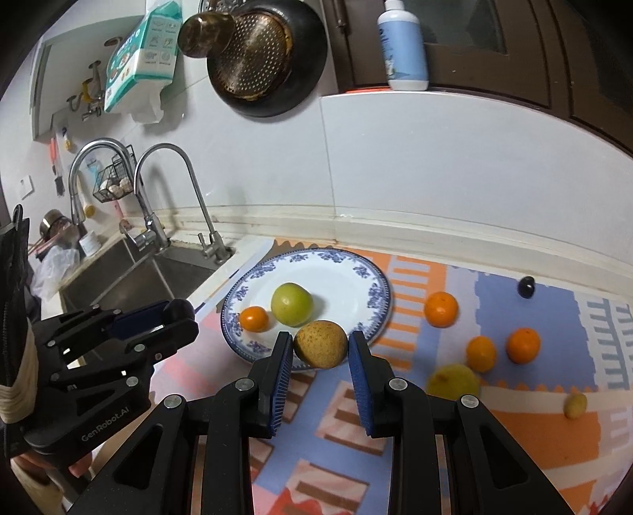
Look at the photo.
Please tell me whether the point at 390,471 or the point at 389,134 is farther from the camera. the point at 389,134
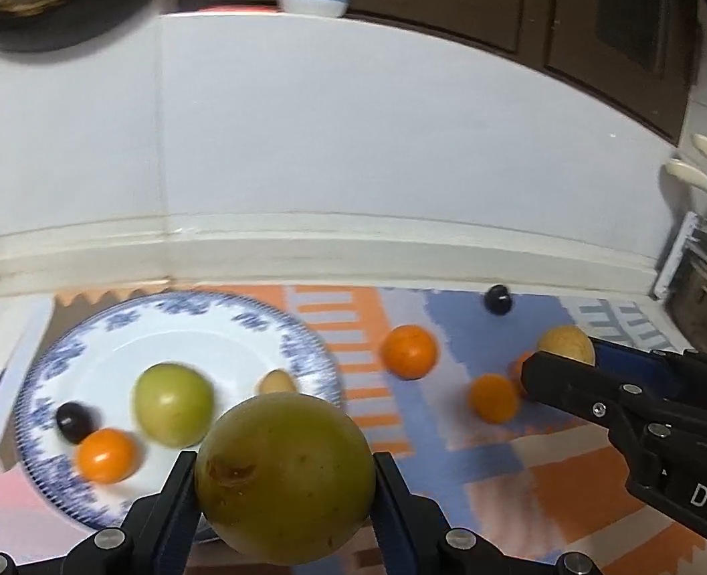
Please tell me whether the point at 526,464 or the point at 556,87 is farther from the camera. the point at 556,87
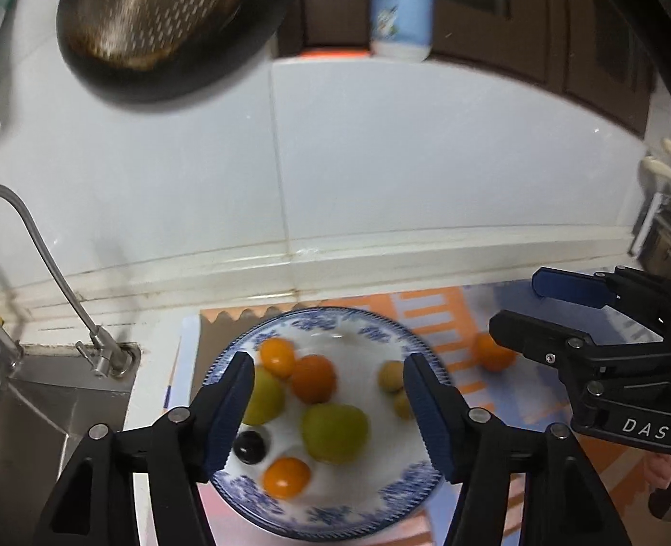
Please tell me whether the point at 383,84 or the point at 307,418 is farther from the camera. the point at 383,84
